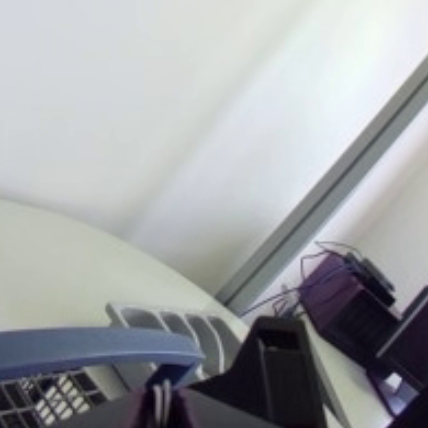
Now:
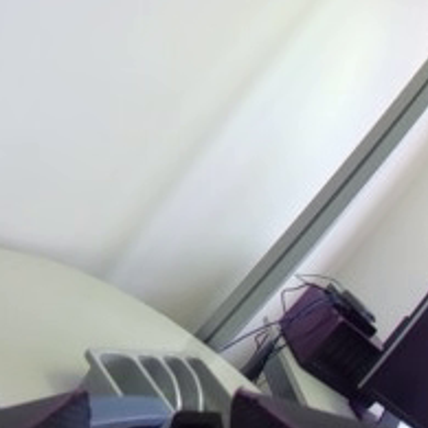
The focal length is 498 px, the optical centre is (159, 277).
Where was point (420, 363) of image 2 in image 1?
out of view
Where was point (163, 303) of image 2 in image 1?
[182, 266]
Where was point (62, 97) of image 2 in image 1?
[84, 51]
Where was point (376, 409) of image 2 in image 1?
[393, 380]
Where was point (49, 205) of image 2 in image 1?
[69, 161]
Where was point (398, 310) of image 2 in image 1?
[416, 281]
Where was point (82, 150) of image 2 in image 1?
[104, 105]
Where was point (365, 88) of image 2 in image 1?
[388, 55]
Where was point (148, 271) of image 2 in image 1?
[167, 232]
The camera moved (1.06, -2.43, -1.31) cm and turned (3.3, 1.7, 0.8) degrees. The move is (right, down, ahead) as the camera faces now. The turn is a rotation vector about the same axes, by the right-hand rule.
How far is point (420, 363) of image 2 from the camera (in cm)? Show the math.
Same point in image 1: out of view, so can't triangulate
Depth ≈ 124.7 cm
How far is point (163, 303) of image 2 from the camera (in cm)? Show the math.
Same point in image 1: (182, 266)
Lens distortion: small
Corrected for the turn = (182, 266) rotated by (-3.3, -1.7, -0.8) degrees = (167, 294)
Disparity in y = 294 - 303 = -9 px, too small to triangulate
Depth ≈ 136.3 cm
